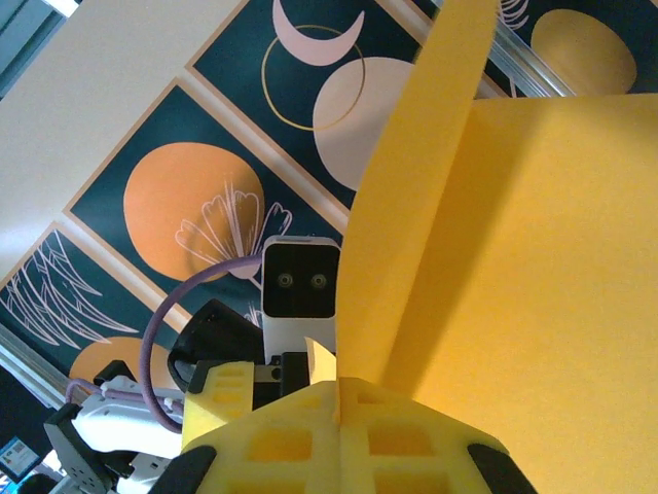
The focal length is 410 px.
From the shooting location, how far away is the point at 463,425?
0.07 meters

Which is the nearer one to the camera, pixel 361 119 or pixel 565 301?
pixel 565 301

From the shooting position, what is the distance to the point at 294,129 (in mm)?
736

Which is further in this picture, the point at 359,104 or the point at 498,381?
the point at 359,104

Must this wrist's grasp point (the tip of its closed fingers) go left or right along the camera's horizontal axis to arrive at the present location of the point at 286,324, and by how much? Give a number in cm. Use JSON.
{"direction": "left", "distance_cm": 2.5}

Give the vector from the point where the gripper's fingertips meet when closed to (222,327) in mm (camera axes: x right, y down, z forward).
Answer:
(-77, 20, 195)

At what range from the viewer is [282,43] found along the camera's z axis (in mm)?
720

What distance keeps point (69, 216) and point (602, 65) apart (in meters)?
0.93

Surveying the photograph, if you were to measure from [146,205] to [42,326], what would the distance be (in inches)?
12.28

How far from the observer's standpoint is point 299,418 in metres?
0.07

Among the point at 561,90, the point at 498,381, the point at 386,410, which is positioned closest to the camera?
the point at 386,410

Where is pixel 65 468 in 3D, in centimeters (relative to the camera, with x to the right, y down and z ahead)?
(-27.3, 22.5, 41.7)

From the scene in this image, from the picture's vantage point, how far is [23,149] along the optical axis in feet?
2.38

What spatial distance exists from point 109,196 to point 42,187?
0.12 metres

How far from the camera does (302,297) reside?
0.22 metres

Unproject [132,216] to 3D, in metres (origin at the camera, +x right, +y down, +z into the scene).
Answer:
(-0.360, -0.064, 0.741)

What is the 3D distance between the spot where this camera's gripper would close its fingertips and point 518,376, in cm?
11.0

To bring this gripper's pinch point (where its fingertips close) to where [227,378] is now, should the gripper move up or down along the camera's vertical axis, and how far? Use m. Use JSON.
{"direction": "down", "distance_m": 0.021}

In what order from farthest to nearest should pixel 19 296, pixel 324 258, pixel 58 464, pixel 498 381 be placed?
pixel 19 296 → pixel 58 464 → pixel 324 258 → pixel 498 381

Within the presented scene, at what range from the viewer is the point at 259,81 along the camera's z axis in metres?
0.72

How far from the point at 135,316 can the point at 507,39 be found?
0.84 meters

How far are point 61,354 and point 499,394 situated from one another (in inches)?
33.49

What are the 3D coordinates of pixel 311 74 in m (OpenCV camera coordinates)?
(-0.032, -0.317, 0.728)

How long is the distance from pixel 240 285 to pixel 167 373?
0.603ft

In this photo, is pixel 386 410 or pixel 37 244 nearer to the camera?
pixel 386 410

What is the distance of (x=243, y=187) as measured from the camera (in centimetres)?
74.1

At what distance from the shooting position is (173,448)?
0.36 m
